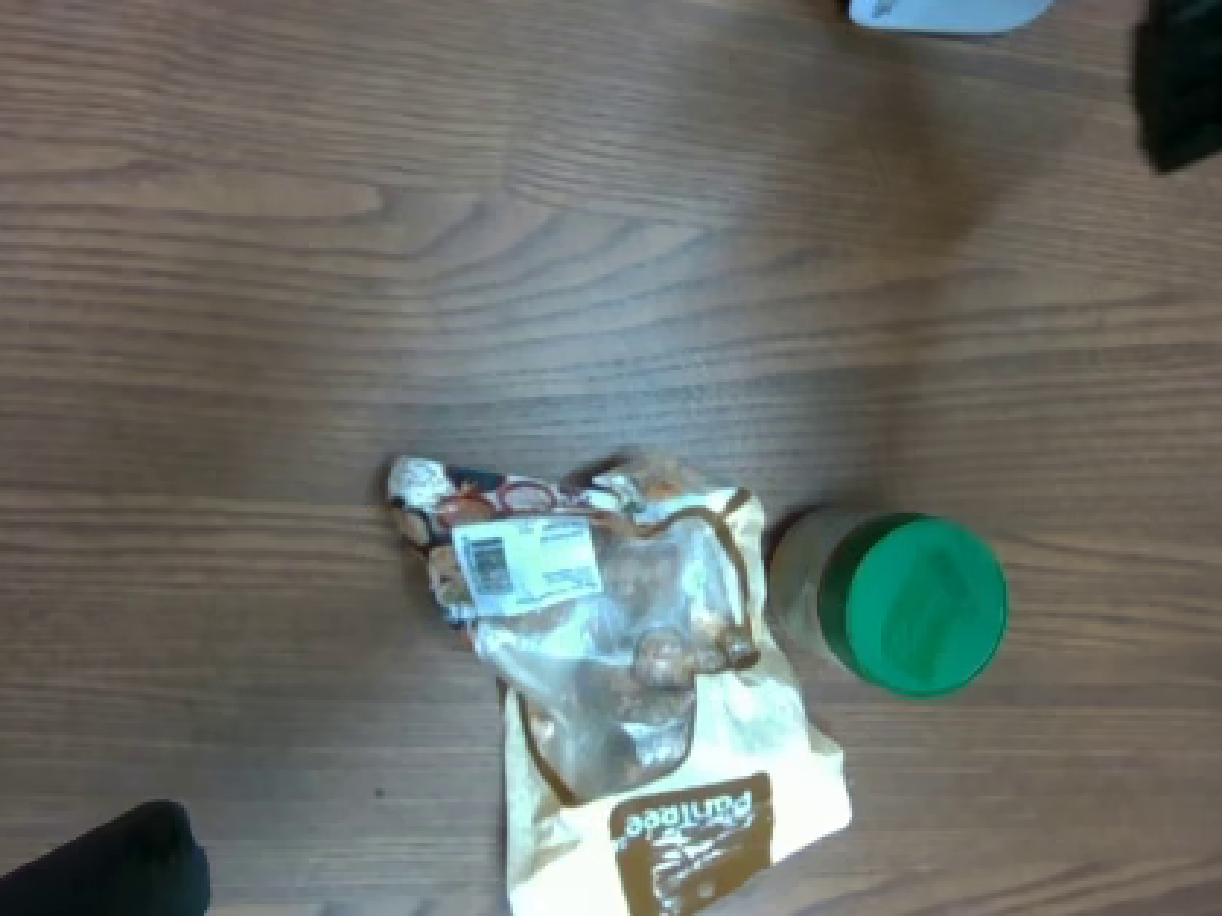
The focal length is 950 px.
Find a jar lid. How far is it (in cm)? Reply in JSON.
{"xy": [911, 593], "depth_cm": 34.2}
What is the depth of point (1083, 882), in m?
0.470
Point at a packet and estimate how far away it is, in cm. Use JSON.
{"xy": [672, 771], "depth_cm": 37.0}
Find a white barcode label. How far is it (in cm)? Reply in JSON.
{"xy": [523, 555], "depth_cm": 34.6}
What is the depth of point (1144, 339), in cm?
45.2
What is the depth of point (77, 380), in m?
0.344
